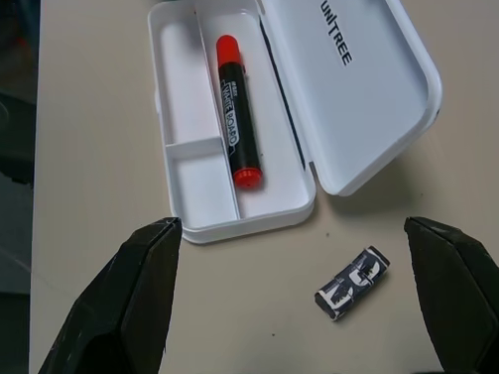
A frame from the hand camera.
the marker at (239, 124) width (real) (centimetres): 1.6
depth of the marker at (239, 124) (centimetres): 24.5
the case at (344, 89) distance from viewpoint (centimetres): 22.1
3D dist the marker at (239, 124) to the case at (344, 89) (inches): 2.6
